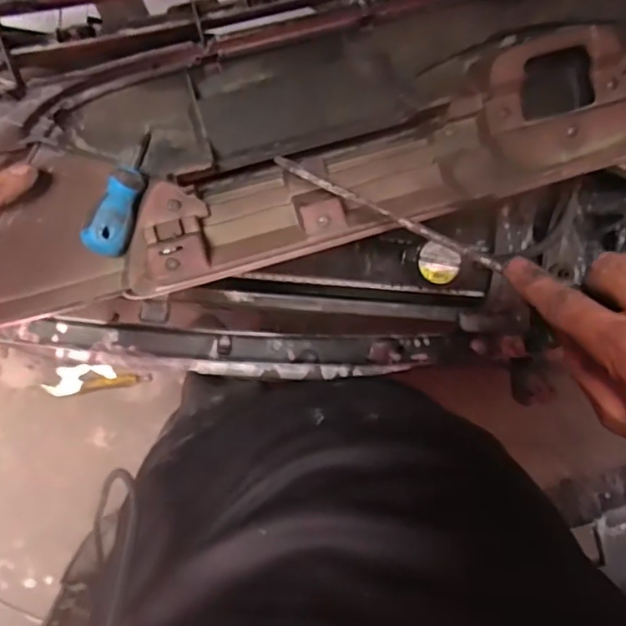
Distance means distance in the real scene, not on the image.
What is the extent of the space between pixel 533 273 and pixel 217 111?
0.238 m

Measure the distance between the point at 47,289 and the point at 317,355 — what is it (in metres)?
0.407

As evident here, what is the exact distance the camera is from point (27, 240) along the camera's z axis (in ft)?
1.235

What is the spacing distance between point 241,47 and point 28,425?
1.124 m

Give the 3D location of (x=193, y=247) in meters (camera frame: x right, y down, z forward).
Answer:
(-0.078, -0.043, 0.371)

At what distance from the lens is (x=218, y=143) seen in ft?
1.289

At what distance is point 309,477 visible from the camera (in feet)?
1.005

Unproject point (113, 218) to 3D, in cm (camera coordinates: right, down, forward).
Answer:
(-13.4, -6.3, 37.9)

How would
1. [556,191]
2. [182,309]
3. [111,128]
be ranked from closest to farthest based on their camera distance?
1. [111,128]
2. [556,191]
3. [182,309]

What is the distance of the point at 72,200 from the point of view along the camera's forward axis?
1.302 ft

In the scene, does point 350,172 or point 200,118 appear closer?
point 200,118

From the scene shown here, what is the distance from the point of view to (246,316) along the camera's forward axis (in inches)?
51.42

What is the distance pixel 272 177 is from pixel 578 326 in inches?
9.98

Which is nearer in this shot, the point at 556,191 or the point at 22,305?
the point at 22,305

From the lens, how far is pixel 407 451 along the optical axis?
0.319 metres

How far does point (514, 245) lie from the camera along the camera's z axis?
546mm

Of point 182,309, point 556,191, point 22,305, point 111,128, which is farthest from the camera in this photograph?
point 182,309

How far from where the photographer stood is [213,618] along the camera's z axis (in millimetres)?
241

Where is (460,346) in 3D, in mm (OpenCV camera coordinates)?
(196, 45, 755)

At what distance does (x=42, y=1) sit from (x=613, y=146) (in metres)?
0.407

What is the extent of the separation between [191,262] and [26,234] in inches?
4.44

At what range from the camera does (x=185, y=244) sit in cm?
36.9

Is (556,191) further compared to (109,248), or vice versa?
(556,191)
